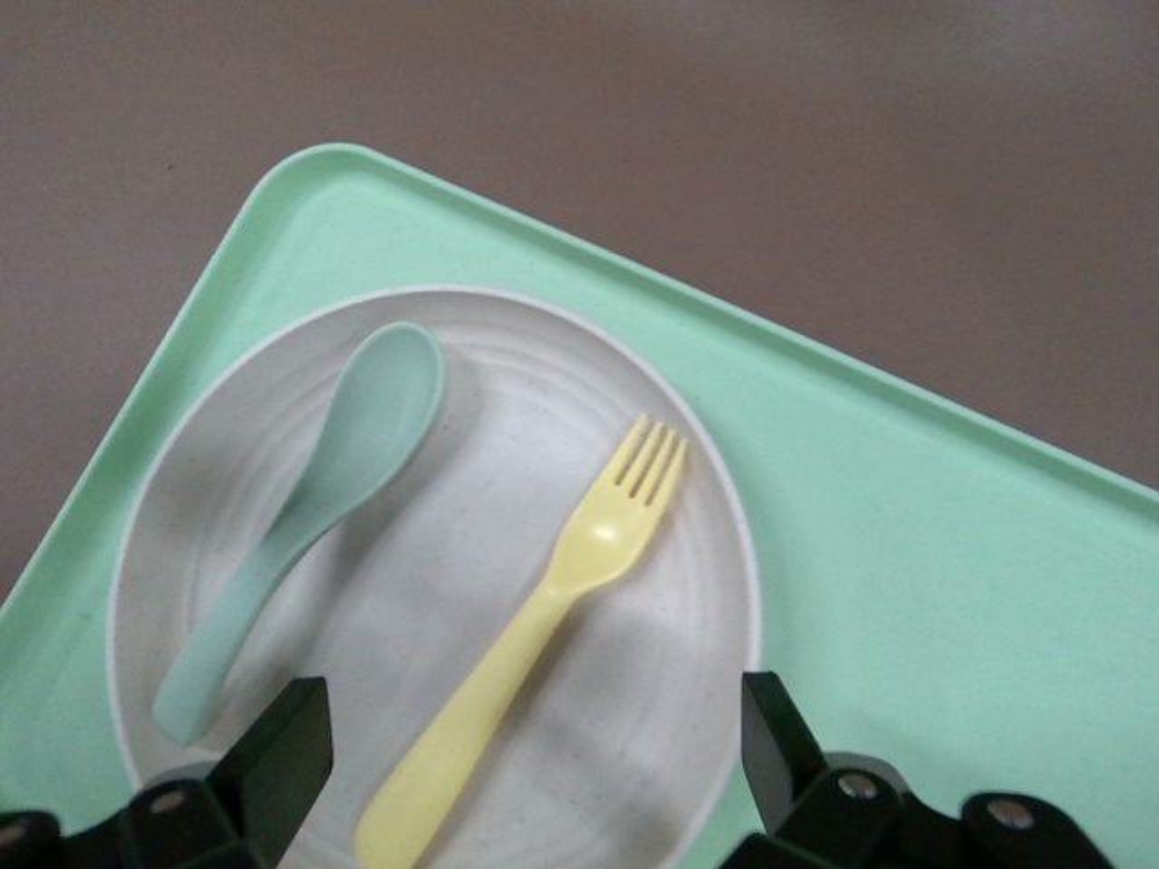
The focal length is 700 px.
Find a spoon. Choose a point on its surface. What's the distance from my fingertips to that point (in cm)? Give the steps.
Where the fingertips would meet: at (537, 692), depth ≈ 16.4 cm
Spoon: at (344, 469), depth ≈ 22.4 cm
Ahead = object depth - fingertip depth = 22.4 - 16.4 = 6.0 cm
Right of the fingertips ≈ -6.6 cm
Down from the fingertips ≈ -4.9 cm
Distance = sqrt(ahead^2 + right^2 + down^2) = sqrt(6.0^2 + (-6.6)^2 + (-4.9)^2) = 10.2 cm
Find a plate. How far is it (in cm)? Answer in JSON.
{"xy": [526, 437], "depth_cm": 23.7}
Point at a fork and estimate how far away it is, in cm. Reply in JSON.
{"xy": [580, 560], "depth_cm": 21.5}
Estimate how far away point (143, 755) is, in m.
0.20
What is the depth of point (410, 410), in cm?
22.9
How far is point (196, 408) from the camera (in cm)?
22.3
